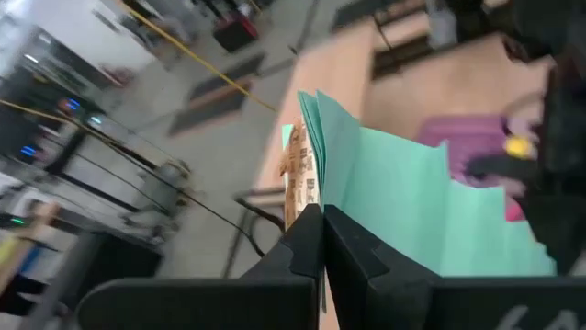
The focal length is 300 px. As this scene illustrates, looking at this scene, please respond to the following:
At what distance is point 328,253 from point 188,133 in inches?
166.79

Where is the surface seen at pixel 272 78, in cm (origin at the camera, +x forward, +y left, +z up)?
(339.7, 23.6, 98.4)

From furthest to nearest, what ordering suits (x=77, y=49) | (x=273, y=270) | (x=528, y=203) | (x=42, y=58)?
1. (x=77, y=49)
2. (x=42, y=58)
3. (x=528, y=203)
4. (x=273, y=270)

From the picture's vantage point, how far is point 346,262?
7.3 centimetres

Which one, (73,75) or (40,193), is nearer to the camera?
(40,193)

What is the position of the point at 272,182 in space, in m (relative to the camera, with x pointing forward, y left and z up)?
(0.566, 0.039, -0.033)

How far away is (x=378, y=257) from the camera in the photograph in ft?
0.217

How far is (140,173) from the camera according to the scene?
3692 mm

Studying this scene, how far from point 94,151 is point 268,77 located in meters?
2.217

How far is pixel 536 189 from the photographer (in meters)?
0.266

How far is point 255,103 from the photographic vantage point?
3.380 meters

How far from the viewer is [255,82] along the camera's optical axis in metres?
3.587

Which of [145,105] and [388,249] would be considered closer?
[388,249]

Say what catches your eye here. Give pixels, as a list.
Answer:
- tan printed cover (293, 183)

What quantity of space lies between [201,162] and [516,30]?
10.825 feet

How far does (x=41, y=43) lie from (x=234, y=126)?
2.843 meters

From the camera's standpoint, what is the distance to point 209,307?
0.118ft

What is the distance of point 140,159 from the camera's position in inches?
141.94
